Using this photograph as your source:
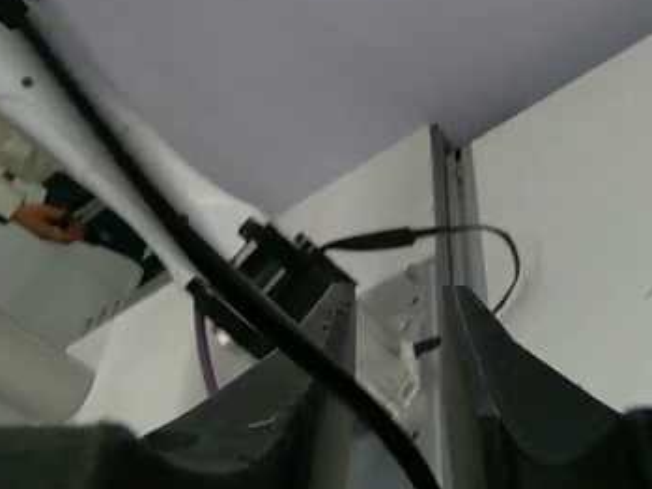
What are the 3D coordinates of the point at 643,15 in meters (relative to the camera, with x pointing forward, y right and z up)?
(0.612, 0.282, 0.203)

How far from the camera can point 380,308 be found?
588 mm

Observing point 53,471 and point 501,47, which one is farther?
point 501,47

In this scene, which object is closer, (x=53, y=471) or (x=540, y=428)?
(x=53, y=471)

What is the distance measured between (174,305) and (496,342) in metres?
0.799

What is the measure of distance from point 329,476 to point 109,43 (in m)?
0.662

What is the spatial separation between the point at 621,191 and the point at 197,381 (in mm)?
438

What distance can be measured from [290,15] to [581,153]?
289 mm

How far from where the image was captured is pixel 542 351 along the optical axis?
46.7cm

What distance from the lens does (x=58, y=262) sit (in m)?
3.002

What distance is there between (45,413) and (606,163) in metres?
0.673

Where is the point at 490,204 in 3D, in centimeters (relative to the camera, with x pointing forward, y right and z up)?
(60.1, 13.7, 3.3)

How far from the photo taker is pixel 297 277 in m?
0.445

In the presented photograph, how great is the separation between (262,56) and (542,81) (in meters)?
0.266

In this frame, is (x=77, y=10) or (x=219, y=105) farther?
(x=219, y=105)

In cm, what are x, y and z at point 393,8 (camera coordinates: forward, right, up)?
(64.2, 6.0, 21.2)

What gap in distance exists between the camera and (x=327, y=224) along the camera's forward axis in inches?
29.46

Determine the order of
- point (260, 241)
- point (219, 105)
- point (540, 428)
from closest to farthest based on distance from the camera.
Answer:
point (540, 428) → point (260, 241) → point (219, 105)

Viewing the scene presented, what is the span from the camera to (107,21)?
2.257 feet

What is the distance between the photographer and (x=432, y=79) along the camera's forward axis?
687 millimetres

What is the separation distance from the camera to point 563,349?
455 millimetres

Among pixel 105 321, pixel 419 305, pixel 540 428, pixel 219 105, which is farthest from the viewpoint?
pixel 105 321

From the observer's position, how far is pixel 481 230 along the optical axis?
1.926 ft
